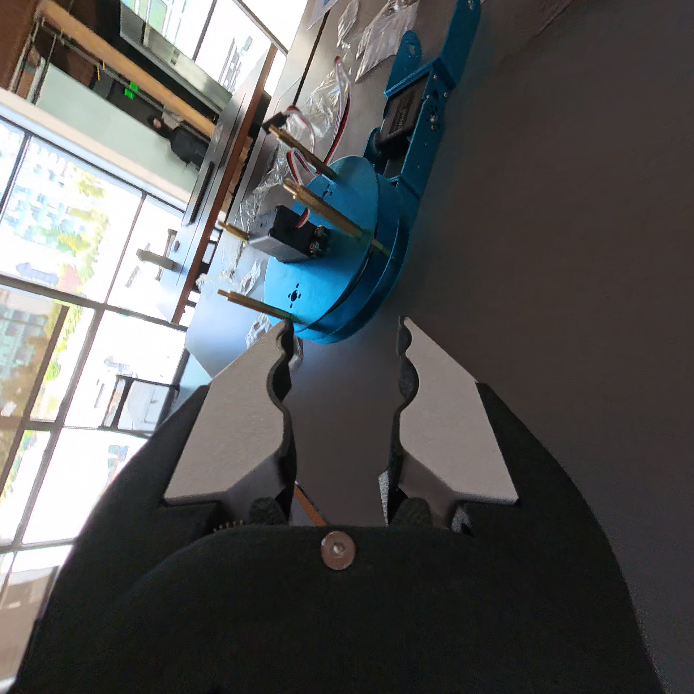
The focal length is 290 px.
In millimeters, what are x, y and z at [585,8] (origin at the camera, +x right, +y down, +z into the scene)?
(129, -183, 158)

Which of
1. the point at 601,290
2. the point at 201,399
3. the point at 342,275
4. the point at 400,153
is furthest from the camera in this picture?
the point at 400,153

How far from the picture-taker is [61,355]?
8.932ft

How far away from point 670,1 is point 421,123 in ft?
0.379

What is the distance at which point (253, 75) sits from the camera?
128.5 cm

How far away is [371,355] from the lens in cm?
20.7

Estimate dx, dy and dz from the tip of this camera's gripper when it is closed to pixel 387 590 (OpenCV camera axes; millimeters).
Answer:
(7, 52, -107)

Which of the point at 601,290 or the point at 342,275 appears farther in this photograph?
the point at 342,275

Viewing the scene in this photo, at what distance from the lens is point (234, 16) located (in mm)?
2998

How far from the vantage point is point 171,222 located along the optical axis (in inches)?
120.44

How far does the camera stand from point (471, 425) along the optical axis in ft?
0.255

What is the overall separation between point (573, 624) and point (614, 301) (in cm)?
11.9

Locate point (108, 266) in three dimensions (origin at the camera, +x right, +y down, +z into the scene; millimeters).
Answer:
(-2300, -776, 2809)

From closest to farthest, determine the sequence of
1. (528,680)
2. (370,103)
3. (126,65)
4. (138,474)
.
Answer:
(528,680)
(138,474)
(370,103)
(126,65)

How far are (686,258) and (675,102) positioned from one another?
0.071 meters

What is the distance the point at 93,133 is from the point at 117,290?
1356 mm

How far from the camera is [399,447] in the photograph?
72mm

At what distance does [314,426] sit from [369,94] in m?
0.344

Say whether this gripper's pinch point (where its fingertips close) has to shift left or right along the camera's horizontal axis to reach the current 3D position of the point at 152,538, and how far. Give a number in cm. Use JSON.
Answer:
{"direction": "left", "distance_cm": 3.6}

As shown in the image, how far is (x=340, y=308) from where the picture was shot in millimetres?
173

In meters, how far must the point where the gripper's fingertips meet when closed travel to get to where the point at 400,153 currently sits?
0.169

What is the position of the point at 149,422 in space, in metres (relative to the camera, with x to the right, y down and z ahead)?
(-1.544, 0.590, 2.280)

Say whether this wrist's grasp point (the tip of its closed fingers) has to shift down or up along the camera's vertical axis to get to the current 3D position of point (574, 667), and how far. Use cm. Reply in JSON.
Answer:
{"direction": "down", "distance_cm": 5.7}

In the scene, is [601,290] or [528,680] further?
[601,290]

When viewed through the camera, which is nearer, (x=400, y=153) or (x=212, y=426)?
(x=212, y=426)

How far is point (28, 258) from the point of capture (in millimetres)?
2476

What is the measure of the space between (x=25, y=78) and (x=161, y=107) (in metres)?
1.027
